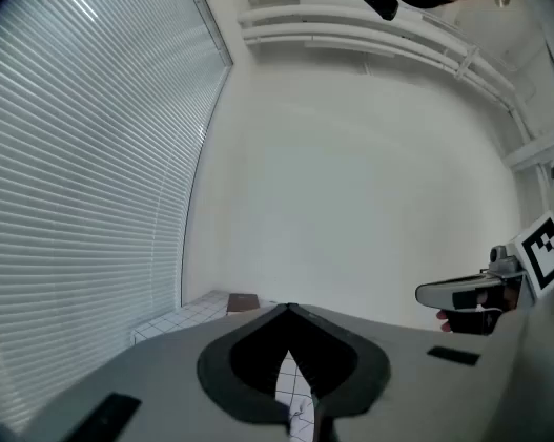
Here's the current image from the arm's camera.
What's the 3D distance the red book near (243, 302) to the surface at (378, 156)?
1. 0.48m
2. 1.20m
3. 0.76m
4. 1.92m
2
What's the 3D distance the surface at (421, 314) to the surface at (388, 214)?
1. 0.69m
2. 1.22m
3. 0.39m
1
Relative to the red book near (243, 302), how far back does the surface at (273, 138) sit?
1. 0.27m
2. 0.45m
1
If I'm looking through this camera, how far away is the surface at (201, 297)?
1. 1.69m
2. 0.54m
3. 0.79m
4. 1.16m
3
